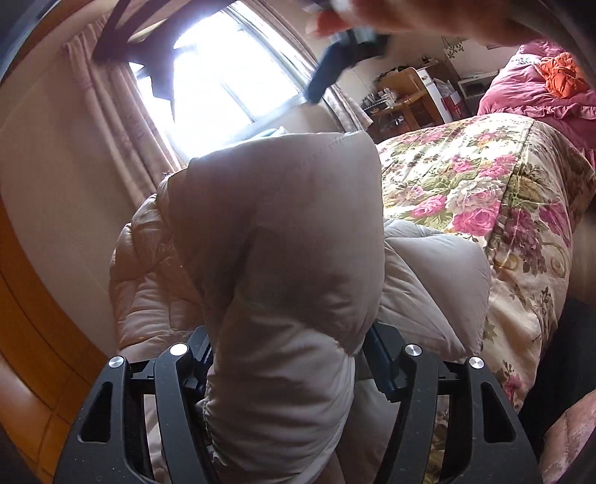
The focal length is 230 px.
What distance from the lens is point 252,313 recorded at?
0.064m

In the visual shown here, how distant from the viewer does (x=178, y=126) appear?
50.21 inches

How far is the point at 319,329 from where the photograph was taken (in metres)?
0.068

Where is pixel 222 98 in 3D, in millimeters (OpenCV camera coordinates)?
(-560, -1124, 1378)

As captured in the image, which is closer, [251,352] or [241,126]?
[251,352]

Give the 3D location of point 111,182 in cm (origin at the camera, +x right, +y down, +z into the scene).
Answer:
(-114.3, -40.8, 101.7)

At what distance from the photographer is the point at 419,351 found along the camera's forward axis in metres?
0.064

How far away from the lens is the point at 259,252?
0.212 feet

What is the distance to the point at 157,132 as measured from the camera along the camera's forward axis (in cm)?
105.4

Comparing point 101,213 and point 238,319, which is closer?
point 238,319

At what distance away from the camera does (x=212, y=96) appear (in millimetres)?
1343

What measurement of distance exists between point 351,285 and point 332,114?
1.918m

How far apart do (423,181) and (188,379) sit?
37.0cm

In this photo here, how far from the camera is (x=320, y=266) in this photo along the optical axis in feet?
0.217

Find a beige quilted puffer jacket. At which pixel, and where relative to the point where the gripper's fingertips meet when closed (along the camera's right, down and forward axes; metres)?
[282,241], offset (-0.004, -0.037, -0.066)

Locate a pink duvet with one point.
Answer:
(539, 85)

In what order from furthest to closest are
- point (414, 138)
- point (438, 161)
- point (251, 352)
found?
point (414, 138) > point (438, 161) > point (251, 352)

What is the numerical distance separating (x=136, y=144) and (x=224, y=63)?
0.998m

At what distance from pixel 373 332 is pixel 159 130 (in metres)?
1.519
